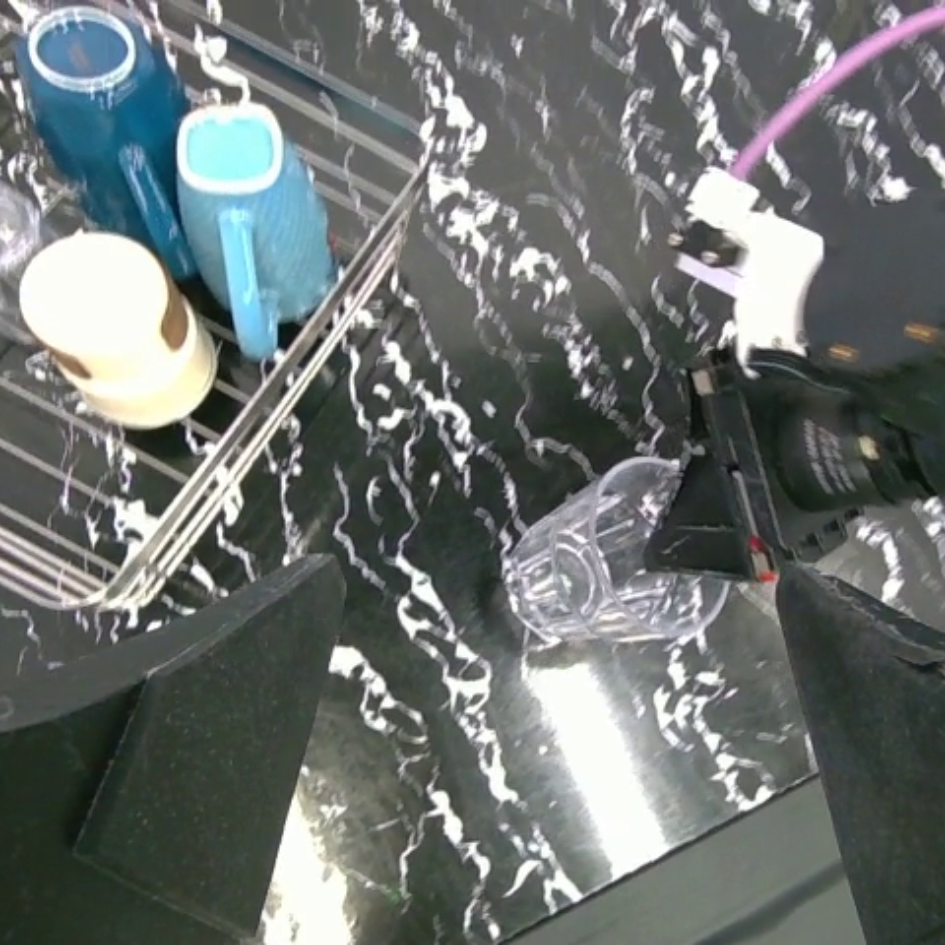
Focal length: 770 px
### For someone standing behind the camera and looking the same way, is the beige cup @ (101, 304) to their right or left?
Left

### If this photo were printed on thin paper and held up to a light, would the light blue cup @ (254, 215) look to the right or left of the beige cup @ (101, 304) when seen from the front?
Right

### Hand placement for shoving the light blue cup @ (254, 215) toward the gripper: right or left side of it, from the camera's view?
Left

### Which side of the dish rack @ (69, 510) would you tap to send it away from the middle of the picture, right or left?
Right

